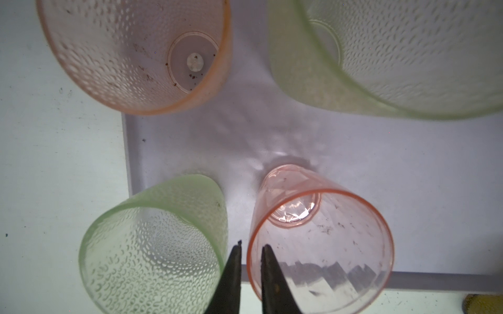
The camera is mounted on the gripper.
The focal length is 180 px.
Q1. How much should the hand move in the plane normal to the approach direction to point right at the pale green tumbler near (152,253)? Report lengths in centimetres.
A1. left by 7.2 cm, down by 3.5 cm

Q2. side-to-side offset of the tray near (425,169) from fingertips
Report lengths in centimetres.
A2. right by 15.6 cm

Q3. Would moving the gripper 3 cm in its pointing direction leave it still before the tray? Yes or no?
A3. yes

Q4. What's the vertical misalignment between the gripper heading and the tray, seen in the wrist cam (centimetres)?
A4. up by 0.6 cm

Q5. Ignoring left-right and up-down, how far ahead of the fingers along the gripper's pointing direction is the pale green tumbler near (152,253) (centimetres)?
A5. 2.7 cm

